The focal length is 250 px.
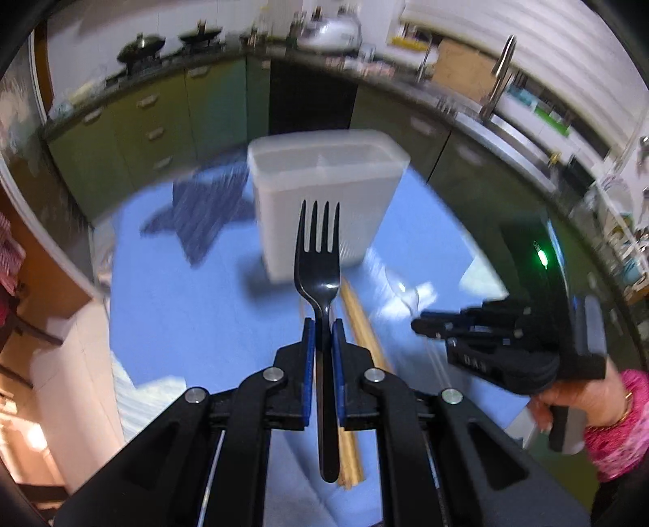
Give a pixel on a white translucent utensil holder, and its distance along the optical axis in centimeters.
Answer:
[325, 195], 19.9 centimeters

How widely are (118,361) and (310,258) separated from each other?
0.935ft

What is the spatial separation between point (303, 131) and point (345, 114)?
0.322 meters

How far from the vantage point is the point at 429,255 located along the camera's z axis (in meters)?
0.360

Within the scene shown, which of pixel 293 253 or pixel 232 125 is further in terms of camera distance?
pixel 232 125

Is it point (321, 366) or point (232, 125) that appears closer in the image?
point (321, 366)

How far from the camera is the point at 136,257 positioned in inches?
11.60

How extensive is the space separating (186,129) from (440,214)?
1.501 meters

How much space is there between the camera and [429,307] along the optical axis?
0.311m

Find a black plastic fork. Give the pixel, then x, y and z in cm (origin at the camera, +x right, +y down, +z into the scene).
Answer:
(318, 273), at (-0.2, 0.4, 13.3)

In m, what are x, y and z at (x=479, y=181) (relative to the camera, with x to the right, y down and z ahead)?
(0.491, -0.264, 0.636)

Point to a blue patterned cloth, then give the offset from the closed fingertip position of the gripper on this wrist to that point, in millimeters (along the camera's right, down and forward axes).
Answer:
[202,215], offset (-187, -114, 221)

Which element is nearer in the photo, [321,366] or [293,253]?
[321,366]

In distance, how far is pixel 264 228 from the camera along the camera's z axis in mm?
223

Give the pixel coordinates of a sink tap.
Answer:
(500, 69)

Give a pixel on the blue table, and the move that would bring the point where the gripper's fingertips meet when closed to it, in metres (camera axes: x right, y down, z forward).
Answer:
(182,308), offset (-0.171, 0.017, 0.137)

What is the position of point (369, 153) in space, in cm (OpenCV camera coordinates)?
(5.0, -12.1, 24.4)

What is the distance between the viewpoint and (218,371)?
23.6cm

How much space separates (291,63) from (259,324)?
3.933 feet

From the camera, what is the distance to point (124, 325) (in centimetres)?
23.9

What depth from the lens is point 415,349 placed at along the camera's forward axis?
277 mm

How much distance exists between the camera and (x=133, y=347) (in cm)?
22.8
